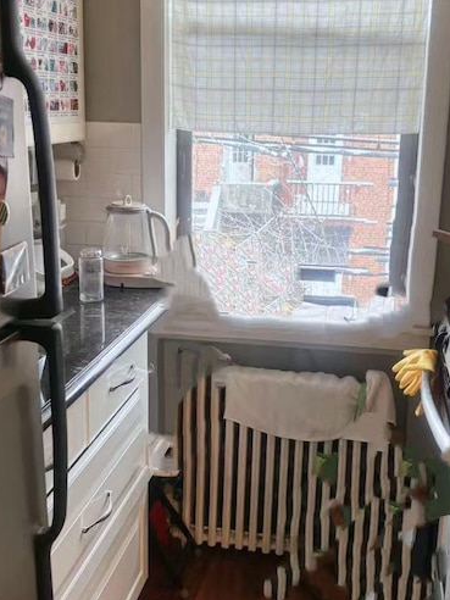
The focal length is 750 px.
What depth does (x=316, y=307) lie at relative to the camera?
2479 millimetres

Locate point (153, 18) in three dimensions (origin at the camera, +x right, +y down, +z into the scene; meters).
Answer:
(-0.22, -0.86, 2.28)

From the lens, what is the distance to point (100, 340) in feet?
5.91

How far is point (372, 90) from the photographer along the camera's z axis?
7.27 ft

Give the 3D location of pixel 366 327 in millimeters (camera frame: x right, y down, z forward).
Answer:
(449, 86, 2384)

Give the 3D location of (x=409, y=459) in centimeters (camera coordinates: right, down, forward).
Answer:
(57, 49, 235)

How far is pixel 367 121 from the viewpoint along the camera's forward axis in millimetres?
2238

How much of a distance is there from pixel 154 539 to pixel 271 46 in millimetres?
1605

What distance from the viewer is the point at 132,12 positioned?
2311 millimetres

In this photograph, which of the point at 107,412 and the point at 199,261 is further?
the point at 199,261

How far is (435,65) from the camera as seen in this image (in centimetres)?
216

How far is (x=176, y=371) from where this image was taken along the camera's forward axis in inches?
99.3

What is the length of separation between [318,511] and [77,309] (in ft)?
3.40

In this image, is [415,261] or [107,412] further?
[415,261]

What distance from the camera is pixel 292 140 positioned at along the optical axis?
2367mm

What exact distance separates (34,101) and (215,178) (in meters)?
1.41

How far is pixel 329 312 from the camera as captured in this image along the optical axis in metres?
2.45

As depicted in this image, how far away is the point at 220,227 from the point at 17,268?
1.44 meters

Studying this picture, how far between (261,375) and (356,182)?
686 mm

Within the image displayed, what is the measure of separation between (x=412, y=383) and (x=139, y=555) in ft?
3.11

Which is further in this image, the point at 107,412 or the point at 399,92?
the point at 399,92
